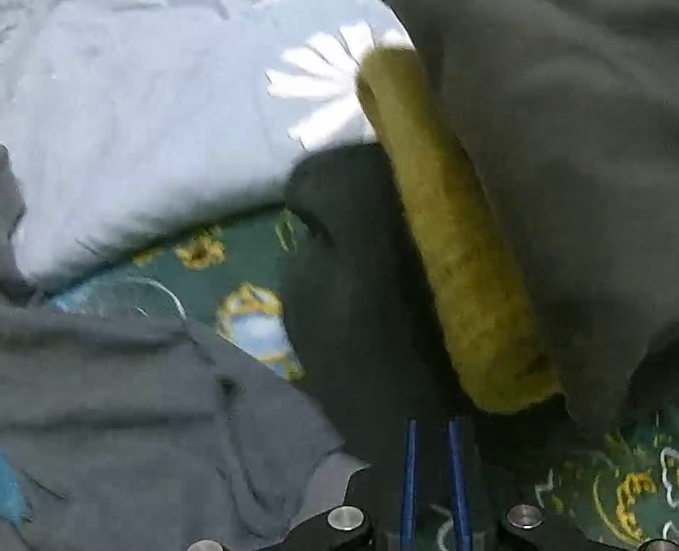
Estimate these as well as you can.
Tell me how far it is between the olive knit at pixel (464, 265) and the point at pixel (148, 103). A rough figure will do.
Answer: 17 inches
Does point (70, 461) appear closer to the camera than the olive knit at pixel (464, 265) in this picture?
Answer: nope
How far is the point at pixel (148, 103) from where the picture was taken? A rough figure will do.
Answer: 17 inches
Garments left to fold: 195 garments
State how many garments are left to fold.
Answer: There are 195 garments left to fold.
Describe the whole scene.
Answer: Pieces of soft fabric in pale blue, grey, olive and dark tones lie loosely over a green surface with colourful patterns. The tips of a gripper with two blue strips reach in from the bottom edge.
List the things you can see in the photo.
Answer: There is a pale blue cloth with a white petal design, an olive rolled fabric, several grey and dark cloths, a green patterned surface and a gripper.
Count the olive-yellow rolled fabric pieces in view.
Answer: Just one.
